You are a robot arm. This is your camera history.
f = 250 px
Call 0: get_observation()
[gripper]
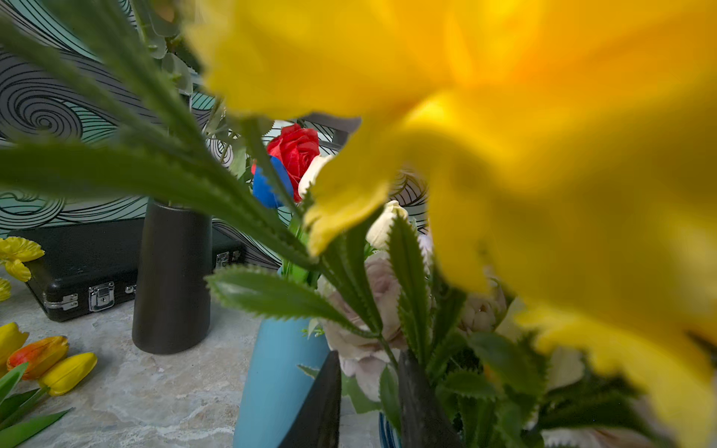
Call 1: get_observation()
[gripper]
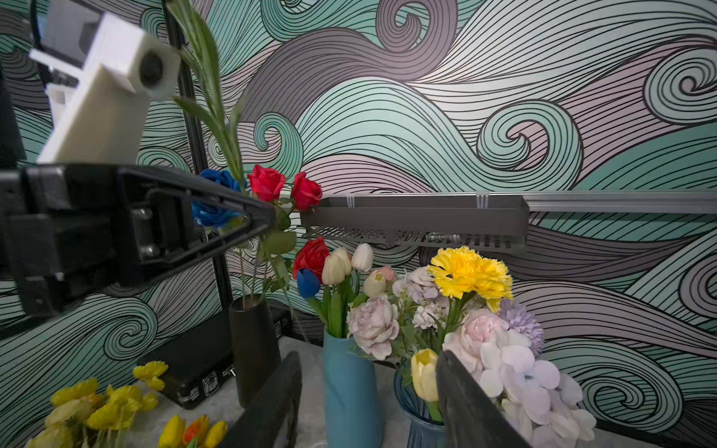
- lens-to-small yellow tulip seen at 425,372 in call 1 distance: 21.4 cm.
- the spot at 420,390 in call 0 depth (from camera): 7.3 cm.
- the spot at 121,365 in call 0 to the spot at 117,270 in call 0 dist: 15.3 cm.
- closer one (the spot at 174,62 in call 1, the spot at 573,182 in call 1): The spot at 174,62 in call 1.
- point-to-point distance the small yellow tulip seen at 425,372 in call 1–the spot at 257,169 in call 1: 34.1 cm.
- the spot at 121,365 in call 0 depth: 34.4 cm.
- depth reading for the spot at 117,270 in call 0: 42.0 cm.
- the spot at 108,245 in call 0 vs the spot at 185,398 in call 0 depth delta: 13.3 cm.
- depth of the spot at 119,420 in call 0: 29.0 cm.
